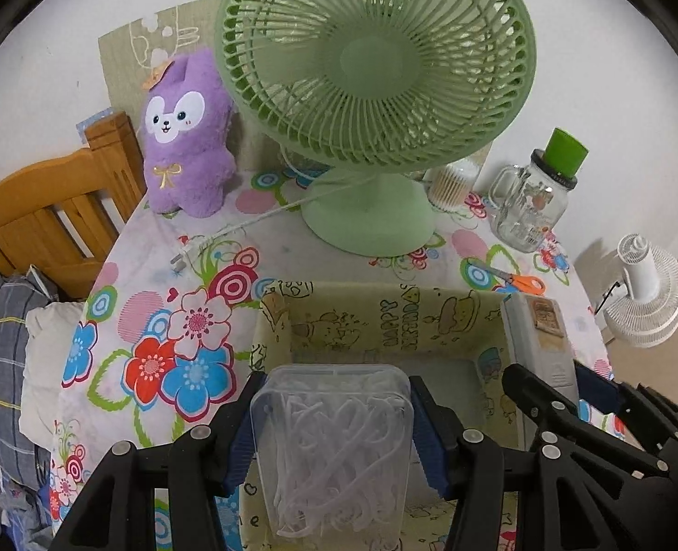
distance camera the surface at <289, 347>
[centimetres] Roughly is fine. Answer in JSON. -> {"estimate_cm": 20}
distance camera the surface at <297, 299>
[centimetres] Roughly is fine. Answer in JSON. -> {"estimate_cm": 18}
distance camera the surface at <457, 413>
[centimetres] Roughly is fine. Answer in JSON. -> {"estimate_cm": 21}
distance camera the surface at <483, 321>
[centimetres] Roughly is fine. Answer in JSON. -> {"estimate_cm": 20}
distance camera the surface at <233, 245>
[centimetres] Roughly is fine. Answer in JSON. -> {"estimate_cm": 32}
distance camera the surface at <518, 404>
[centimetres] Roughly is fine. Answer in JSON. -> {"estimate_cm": 12}
